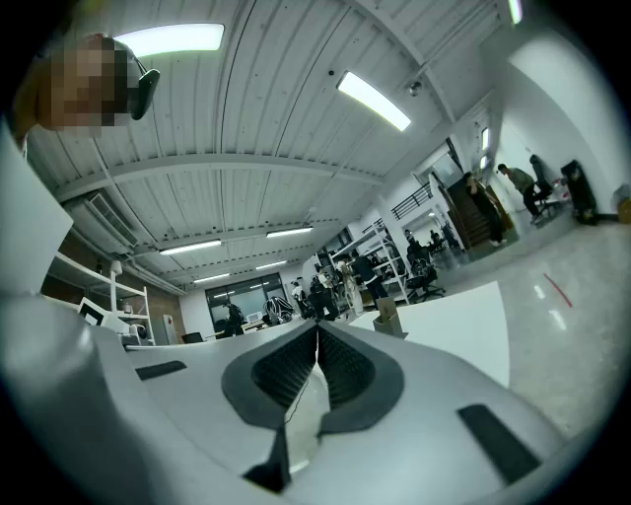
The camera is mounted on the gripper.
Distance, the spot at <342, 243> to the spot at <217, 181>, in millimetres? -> 4809 mm
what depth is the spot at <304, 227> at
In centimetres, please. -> 359.2 cm
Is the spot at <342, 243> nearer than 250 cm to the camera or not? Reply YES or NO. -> NO
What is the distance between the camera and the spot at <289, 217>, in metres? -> 3.519 m
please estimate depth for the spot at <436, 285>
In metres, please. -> 2.538 m
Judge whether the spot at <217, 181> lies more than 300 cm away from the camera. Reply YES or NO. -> NO
